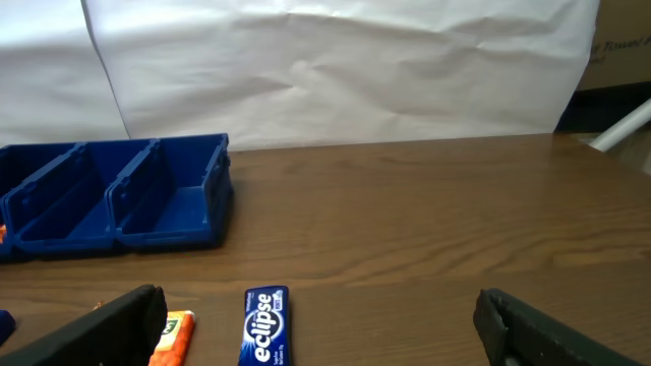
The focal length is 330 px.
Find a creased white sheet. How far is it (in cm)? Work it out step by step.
Pixel: (336, 71)
Opposite edges: (111, 75), (581, 75)
Size in pixels = 581 − 111 = 470 px
Real size ≈ 79.9 cm
Depth = focal length × real size / size in pixels = 330 × 79.9 / 470 = 56.1 cm
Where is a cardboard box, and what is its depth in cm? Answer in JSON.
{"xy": [623, 46], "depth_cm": 62.2}
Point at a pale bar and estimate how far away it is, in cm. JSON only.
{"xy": [623, 133], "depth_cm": 68.2}
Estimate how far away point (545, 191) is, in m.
0.47
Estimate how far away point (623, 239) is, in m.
0.38
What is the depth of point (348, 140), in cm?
62.1
